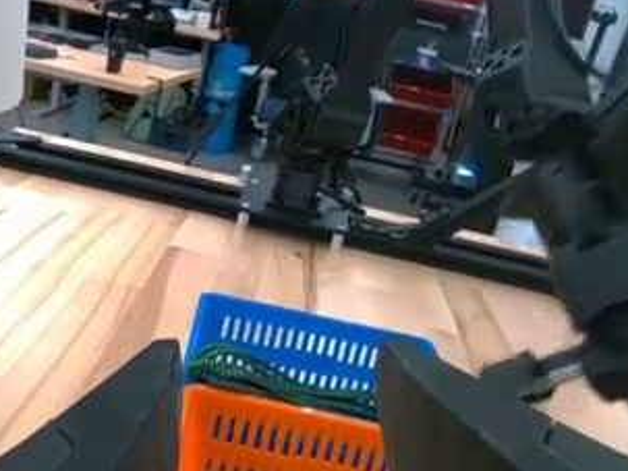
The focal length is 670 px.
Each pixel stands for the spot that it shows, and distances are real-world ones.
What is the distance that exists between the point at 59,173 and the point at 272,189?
0.25m

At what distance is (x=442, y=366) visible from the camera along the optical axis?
0.10 m

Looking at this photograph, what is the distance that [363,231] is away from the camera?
777mm

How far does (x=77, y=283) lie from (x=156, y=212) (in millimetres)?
214

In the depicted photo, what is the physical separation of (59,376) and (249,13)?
14.423 feet

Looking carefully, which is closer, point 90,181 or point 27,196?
point 27,196

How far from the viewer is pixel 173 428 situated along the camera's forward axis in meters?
0.09

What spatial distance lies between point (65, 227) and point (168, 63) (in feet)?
6.11

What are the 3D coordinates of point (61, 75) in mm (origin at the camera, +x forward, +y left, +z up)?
(1928, 753, 476)

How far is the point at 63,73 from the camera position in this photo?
6.310 ft

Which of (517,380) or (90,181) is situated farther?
(90,181)

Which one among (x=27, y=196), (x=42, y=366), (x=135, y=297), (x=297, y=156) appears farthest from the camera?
(x=297, y=156)

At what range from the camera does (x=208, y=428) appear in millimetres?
328

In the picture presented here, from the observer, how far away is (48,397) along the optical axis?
37.9cm

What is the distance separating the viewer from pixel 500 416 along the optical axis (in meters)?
0.08

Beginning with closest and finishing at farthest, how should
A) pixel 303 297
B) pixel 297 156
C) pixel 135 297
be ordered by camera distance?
pixel 135 297 < pixel 303 297 < pixel 297 156

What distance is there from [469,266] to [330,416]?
48.7cm

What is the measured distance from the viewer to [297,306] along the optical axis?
594 mm

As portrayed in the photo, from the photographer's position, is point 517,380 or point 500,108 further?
point 500,108

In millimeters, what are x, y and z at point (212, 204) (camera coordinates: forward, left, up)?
(769, 119, 36)

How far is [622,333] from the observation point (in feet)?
1.29

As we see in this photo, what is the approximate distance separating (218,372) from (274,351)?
112 mm

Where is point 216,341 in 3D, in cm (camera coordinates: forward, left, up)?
(43.5, 6.5, -7.0)
